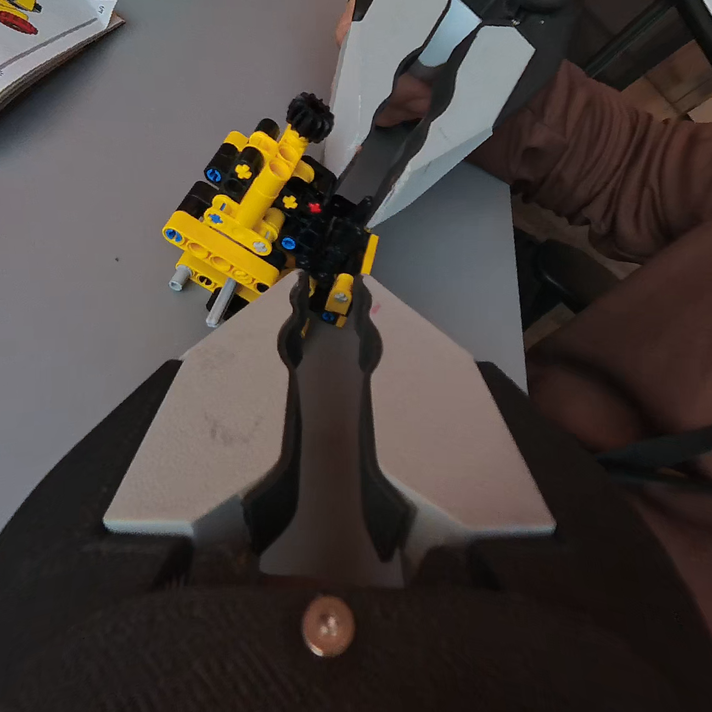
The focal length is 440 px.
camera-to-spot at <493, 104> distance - 168 mm
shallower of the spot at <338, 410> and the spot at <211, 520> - The spot at <211, 520>
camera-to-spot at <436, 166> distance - 165 mm
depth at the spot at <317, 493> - 162 mm
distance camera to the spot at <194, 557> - 64 mm
